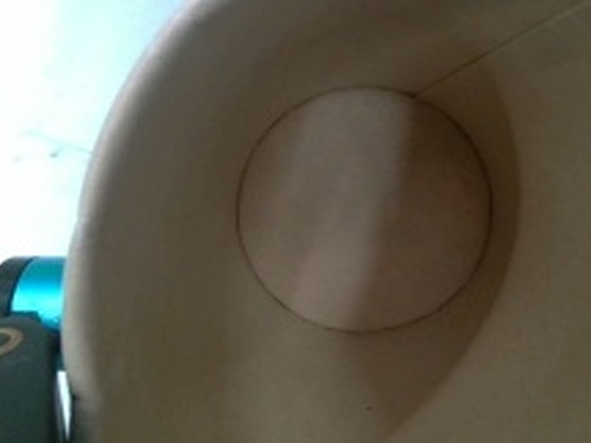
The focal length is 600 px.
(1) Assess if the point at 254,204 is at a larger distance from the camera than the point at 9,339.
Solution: yes
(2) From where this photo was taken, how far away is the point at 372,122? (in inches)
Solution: 4.2 in
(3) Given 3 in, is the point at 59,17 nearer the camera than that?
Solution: no
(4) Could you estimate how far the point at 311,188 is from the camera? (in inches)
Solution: 4.4 in
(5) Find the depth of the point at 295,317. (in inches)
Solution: 4.6 in
